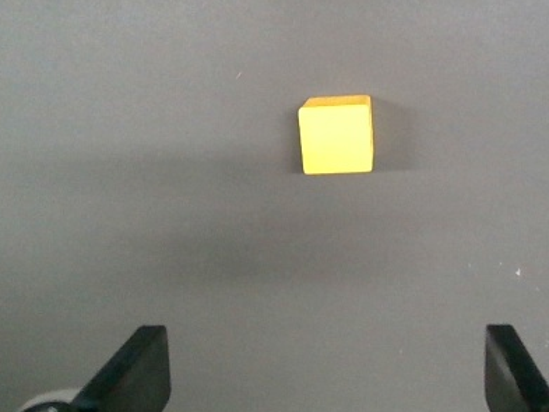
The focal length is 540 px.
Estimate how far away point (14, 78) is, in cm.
44.0
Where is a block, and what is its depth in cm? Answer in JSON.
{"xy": [334, 123], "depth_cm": 37.8}
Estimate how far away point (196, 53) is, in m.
0.427
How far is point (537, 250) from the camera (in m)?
0.449
